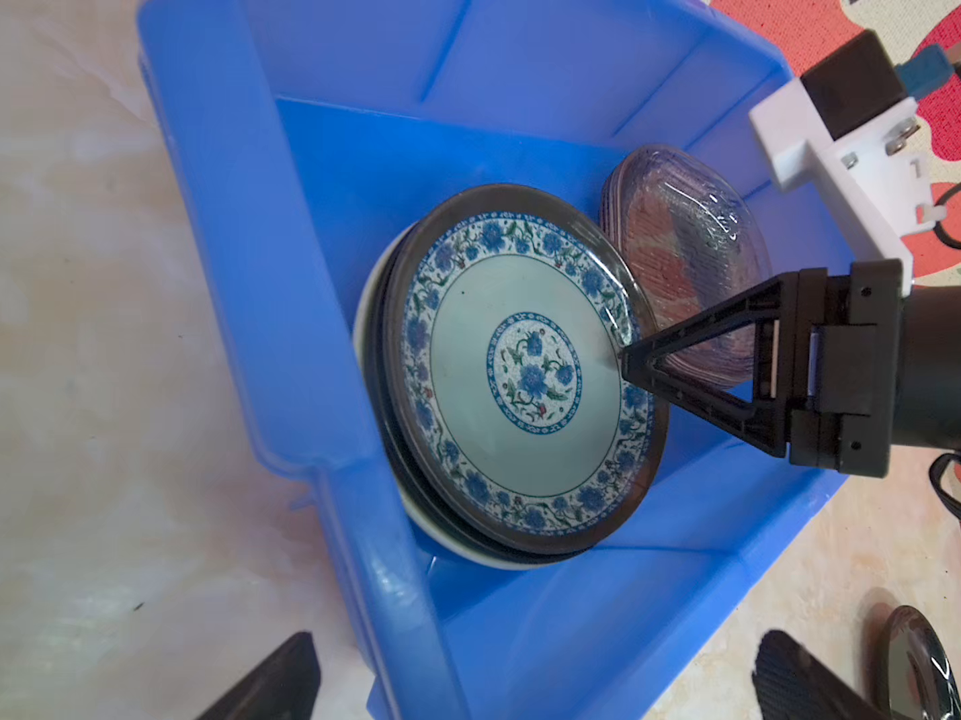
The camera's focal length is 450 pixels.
### If the camera had to dodge the blue plastic bin located at (336, 113), which way should it dodge, left or right?
Right.

### Looking at this photo directly, which side of the picture is the blue plastic bin located at (336, 113) on, left or right?
Left.

